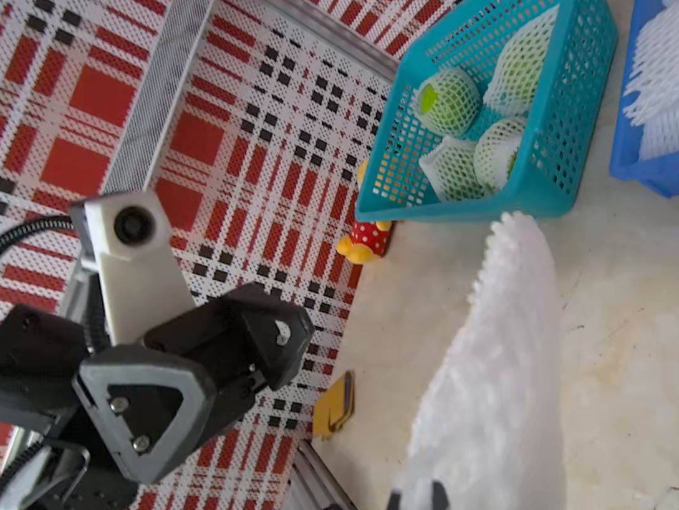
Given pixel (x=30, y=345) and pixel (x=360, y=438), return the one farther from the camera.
pixel (x=360, y=438)
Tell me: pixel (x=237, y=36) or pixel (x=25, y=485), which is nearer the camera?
pixel (x=25, y=485)
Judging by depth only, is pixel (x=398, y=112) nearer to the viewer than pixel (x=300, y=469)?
yes
